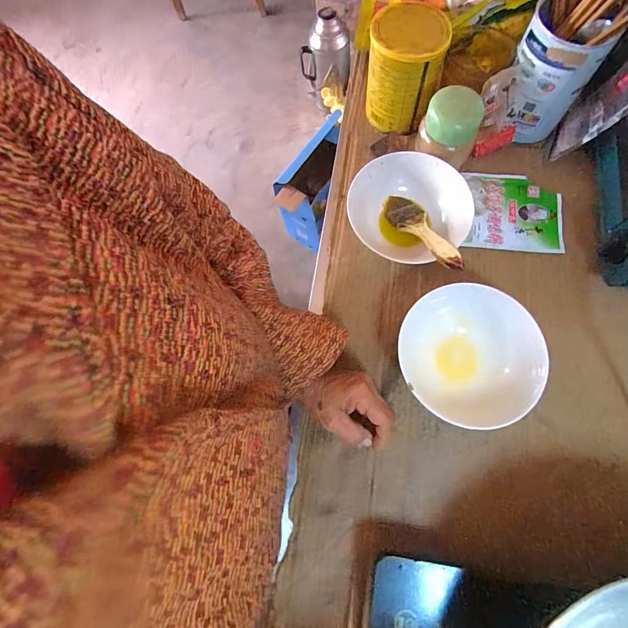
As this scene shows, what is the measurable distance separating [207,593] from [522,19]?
26.84 inches

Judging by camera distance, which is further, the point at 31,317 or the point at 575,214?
the point at 575,214

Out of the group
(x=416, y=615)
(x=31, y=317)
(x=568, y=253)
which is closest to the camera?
(x=31, y=317)

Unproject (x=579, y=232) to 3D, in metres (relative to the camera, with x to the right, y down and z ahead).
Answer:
(0.353, -0.108, 0.451)

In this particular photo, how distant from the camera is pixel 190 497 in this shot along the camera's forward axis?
198 mm

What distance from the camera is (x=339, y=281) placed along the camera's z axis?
49.3 centimetres

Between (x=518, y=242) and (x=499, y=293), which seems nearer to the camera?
(x=499, y=293)

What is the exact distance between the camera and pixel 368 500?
0.425 meters

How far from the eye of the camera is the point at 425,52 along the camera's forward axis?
0.405 metres

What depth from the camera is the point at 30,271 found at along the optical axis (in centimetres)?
13.3

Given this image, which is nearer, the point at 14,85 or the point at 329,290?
the point at 14,85

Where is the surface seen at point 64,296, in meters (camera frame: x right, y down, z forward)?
(-0.088, -0.007, 0.137)

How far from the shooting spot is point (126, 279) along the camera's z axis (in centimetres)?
17.9

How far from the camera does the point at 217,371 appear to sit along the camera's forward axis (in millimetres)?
221

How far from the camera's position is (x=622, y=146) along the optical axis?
408mm

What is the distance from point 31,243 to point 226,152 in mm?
1508

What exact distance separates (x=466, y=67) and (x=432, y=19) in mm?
118

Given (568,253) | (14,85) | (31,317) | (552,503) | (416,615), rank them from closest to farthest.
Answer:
(31,317), (14,85), (416,615), (552,503), (568,253)

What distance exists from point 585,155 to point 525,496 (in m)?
0.433

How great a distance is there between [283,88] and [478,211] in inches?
49.59

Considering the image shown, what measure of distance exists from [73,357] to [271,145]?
1439 mm

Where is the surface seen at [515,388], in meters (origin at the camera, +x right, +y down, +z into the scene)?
(0.215, 0.078, 0.380)

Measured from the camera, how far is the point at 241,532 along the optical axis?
239 millimetres
